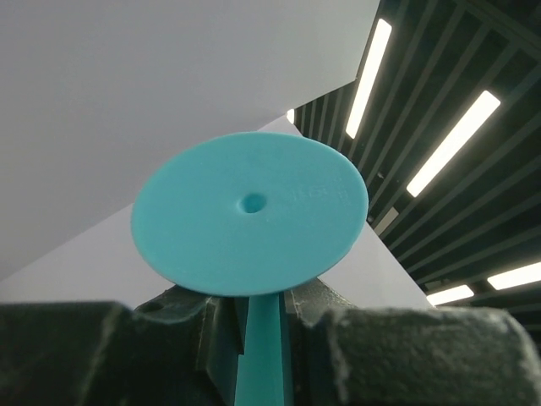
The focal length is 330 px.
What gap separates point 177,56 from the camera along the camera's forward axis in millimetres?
641

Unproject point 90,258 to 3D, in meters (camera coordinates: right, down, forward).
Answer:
(-0.485, 0.138, 0.868)

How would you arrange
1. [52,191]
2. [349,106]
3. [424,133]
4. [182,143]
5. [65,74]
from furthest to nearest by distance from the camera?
[349,106] > [424,133] > [182,143] > [52,191] > [65,74]

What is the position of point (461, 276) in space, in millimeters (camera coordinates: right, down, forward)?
(1649, 616, 2895)

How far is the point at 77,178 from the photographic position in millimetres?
735

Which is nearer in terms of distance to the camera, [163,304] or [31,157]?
[163,304]

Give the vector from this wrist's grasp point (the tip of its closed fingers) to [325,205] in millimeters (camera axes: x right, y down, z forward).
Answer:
(21, -16, -43)

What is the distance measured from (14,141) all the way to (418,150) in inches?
97.15

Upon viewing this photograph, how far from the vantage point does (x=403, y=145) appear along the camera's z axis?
8.437 ft

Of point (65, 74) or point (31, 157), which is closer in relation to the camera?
point (65, 74)

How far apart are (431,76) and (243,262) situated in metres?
2.27

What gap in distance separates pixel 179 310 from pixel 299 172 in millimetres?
65

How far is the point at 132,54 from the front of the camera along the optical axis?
586mm

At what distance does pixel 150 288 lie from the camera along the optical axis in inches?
32.83

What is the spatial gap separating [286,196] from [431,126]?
2421 millimetres

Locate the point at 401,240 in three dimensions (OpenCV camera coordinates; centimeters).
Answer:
(129.7, 35.1, 337.6)

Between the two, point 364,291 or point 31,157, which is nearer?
point 31,157

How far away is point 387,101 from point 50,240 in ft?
7.42

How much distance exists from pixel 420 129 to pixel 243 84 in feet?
6.11

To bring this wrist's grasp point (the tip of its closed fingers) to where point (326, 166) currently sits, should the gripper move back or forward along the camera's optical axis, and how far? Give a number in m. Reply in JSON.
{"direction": "back", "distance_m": 0.030}

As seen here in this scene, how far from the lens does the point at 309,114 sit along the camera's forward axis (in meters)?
3.54

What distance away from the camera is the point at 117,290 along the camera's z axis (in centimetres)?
83.4

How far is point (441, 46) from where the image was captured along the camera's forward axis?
70.88 inches

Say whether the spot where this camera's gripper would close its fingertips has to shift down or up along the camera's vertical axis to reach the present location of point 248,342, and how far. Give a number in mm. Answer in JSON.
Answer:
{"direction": "down", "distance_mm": 32}

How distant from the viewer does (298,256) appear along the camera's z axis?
92mm

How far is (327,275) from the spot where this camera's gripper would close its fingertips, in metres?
0.77

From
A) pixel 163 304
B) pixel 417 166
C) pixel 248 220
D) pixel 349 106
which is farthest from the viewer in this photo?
pixel 349 106
